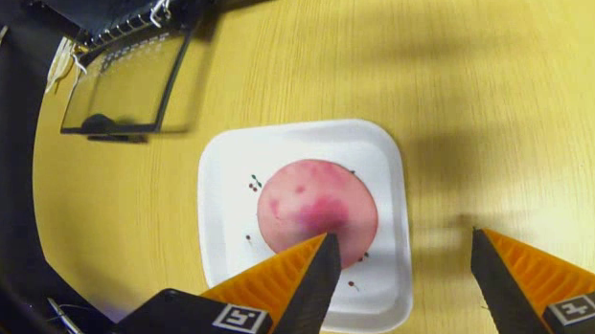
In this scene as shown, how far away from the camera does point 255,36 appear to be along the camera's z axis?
254 mm

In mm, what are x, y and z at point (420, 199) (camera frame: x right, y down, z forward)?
(74, 25, 183)

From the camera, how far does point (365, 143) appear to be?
0.20 m

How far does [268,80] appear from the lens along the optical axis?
24.4 cm

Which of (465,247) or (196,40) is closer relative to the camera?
(465,247)

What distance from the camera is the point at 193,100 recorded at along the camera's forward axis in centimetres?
27.6

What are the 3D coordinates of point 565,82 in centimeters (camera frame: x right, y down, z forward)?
(17.4, -5.8, 14.3)

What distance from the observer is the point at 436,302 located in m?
0.17

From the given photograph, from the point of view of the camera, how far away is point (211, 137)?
0.866 ft

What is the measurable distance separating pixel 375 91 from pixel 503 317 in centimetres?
17.5

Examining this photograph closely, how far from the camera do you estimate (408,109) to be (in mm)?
191

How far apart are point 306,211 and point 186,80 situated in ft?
0.60

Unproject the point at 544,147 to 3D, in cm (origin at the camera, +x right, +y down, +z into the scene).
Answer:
(14.9, -0.7, 15.0)

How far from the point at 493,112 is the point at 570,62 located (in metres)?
0.08

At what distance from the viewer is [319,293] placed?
126mm

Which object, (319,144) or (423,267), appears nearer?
(423,267)

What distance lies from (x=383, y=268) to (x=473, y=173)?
0.295 feet

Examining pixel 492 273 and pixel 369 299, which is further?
pixel 369 299

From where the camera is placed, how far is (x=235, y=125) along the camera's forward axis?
25.4 cm

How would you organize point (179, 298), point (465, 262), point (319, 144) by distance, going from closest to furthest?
point (179, 298) → point (465, 262) → point (319, 144)

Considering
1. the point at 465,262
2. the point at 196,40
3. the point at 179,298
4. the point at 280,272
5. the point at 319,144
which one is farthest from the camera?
the point at 196,40

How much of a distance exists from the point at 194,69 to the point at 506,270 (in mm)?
295

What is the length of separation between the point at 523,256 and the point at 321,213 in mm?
126
